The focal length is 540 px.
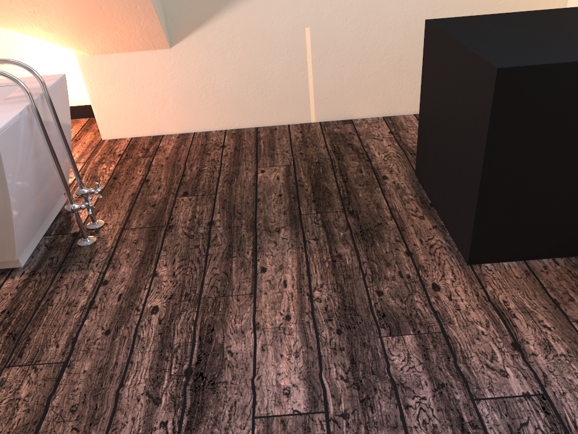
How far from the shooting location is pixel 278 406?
1588 mm

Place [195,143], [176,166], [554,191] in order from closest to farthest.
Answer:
1. [554,191]
2. [176,166]
3. [195,143]

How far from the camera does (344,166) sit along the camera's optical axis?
302cm

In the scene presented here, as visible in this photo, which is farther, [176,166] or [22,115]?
[176,166]

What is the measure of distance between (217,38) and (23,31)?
1113 mm

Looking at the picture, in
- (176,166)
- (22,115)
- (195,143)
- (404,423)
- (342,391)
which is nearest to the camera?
(404,423)

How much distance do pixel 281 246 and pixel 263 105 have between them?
1541 mm

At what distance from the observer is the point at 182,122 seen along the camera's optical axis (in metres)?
3.64

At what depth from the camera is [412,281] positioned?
6.73ft

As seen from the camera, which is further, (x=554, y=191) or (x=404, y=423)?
(x=554, y=191)

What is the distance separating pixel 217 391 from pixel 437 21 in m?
1.79

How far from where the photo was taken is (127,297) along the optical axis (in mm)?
2099

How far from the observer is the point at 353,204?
2.61m

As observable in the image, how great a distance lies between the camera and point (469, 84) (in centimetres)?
193

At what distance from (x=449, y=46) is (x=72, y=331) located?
1.79 m

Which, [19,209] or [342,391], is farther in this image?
[19,209]

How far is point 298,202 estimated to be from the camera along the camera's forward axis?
8.79ft

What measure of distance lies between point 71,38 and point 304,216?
1.85 m

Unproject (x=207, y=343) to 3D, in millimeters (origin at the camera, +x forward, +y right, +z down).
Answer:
(1839, -283, 435)

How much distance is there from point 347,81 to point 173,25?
114 centimetres

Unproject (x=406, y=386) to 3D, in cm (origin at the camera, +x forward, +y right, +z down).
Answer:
(161, 36, 51)

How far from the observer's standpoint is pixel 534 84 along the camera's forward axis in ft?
5.61

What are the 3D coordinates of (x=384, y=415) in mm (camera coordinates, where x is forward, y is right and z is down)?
(1531, 275, 573)
